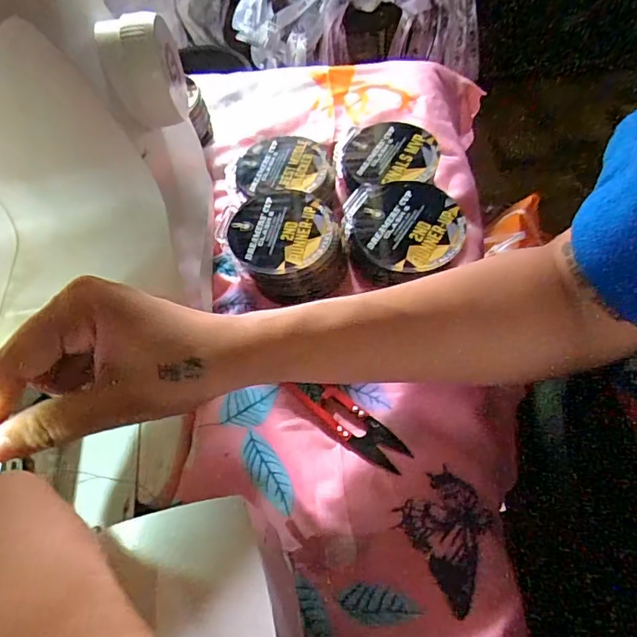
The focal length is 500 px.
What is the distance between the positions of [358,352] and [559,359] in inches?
4.86

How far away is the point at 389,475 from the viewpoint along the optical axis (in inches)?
11.72

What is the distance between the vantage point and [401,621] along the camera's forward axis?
0.26 metres

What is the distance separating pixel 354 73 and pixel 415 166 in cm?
18.0

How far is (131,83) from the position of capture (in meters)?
0.31

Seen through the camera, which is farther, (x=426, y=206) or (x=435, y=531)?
(x=426, y=206)

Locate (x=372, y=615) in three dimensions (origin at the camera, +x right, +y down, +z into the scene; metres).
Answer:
(0.028, 0.155, 0.258)

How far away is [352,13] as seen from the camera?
0.95 m

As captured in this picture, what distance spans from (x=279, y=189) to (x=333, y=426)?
0.608 ft

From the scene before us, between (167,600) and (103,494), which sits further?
(103,494)

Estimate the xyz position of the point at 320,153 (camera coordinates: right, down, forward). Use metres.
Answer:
(0.002, -0.135, 0.405)

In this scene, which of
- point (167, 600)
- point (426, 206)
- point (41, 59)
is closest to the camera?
point (167, 600)

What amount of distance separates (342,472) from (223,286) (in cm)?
16.3

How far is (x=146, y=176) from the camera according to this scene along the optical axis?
31.1cm

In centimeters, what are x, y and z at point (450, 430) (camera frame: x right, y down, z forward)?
(8.3, 7.0, 30.9)

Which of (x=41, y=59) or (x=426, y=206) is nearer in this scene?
(x=41, y=59)

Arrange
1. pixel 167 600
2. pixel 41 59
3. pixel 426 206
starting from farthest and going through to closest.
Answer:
pixel 426 206, pixel 41 59, pixel 167 600

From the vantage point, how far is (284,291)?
1.172 ft

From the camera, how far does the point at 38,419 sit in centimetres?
20.4

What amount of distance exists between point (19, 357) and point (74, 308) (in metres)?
0.03

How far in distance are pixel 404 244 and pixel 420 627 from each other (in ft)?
0.74

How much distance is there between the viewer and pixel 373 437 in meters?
0.31

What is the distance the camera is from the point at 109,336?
8.37 inches
